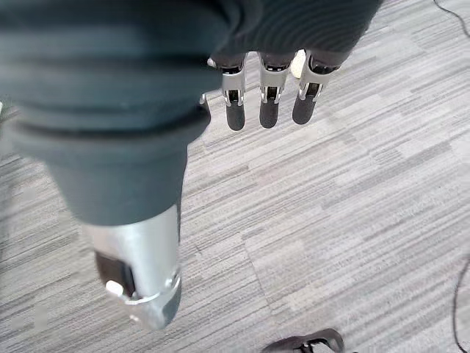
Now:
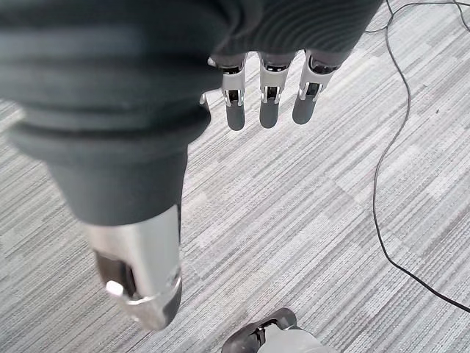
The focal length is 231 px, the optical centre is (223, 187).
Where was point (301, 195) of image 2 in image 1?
[426, 282]
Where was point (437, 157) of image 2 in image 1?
out of view
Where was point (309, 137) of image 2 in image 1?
[443, 208]
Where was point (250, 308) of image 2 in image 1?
out of view
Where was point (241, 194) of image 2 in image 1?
[349, 258]
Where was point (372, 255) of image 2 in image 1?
out of view
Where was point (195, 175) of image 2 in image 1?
[293, 217]
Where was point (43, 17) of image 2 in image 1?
on the gripper
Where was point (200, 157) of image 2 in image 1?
[301, 197]
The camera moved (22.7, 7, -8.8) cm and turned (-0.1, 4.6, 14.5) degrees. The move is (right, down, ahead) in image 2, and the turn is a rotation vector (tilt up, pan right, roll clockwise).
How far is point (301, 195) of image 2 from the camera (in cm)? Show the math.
In image 1: (426, 282)
Lens distortion: small
Corrected for the turn = (426, 282) rotated by (0.1, -4.6, -14.5) degrees = (411, 227)
Disparity in x = 411 - 301 = 110 px
Pixels from centre = 411 - 223 = 188 px
Depth = (focal length × move right - pixels from centre × move ahead) / disparity = (231 × 22.7 - 188 × (-8.8)) / 110 = (5243.7 - (-1654.4)) / 110 = 6898.1 / 110 = 62.7 cm
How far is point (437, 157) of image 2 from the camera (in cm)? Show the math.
In image 1: out of view, so can't triangulate
Depth ≈ 63.3 cm
